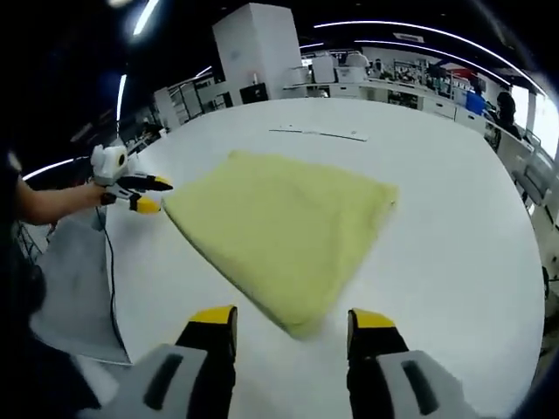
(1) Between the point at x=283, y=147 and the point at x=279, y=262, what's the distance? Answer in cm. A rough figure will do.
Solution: About 30 centimetres.
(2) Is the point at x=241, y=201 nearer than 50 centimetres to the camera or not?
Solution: Yes.
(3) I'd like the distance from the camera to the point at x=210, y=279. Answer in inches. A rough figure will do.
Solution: About 7 inches.
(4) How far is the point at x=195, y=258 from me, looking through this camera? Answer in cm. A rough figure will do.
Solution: About 21 centimetres.
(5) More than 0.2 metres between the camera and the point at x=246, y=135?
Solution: Yes.
